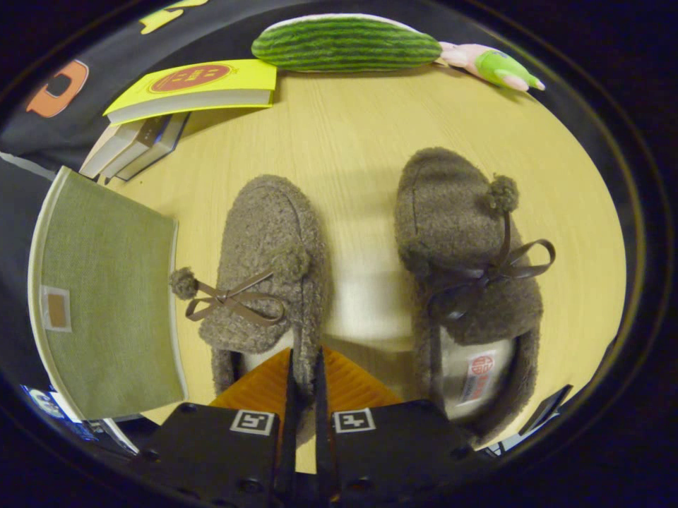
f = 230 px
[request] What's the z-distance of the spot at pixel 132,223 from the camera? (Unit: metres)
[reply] 0.155
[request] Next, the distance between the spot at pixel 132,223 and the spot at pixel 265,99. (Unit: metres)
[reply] 0.268
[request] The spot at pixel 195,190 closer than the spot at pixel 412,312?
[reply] No
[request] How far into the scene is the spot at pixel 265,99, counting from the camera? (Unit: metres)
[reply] 0.247
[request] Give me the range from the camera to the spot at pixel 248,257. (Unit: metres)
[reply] 0.131
